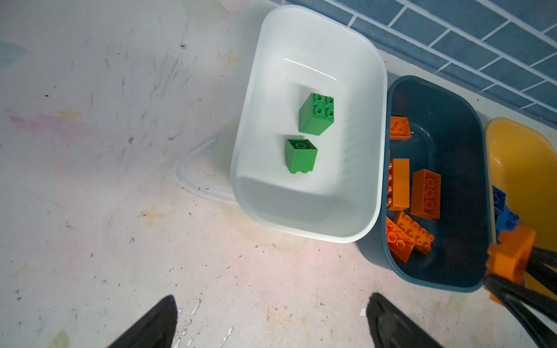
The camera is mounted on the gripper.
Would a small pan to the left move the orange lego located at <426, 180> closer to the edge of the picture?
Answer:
yes
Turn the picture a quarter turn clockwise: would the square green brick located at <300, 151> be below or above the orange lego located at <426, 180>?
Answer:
above
